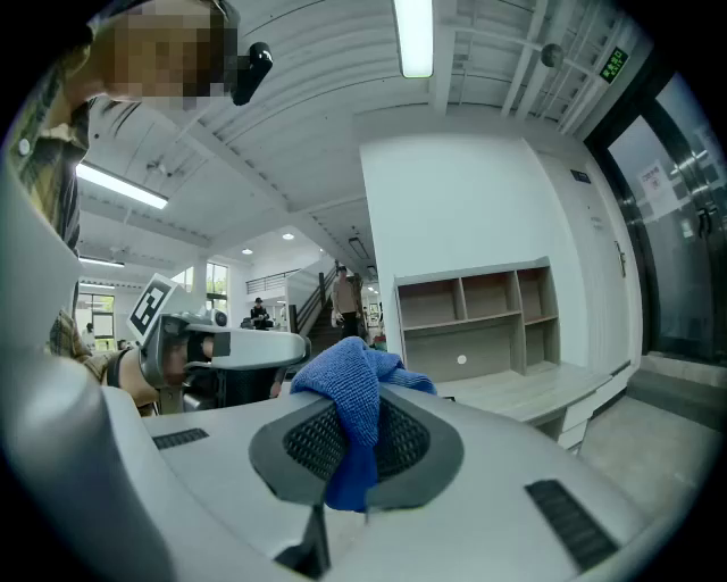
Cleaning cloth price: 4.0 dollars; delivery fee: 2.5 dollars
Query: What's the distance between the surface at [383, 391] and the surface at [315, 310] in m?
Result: 5.0
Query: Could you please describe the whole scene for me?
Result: This is a wide, fisheye view of a bright indoor space with a white beamed ceiling, a staircase and a few people in the background. In front, a blue cloth hangs over a dark mesh-textured part between pale grey surfaces. A desk with open shelves stands to the right, near dark-framed glass doors, and a person in a plaid shirt is close by on the left.
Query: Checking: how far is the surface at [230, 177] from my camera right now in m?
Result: 1.5
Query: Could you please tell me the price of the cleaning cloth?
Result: The cleaning cloth costs 4.0 dollars.
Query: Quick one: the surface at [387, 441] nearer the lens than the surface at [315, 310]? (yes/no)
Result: yes
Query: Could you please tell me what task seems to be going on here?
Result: A blue cloth seems to be being held or handled with a gripper.
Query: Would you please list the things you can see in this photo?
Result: I can see a blue cloth, grey gripper parts, a black-and-white square marker, a desk with shelves, a staircase, ceiling lights, glass doors, a green sign and several people.
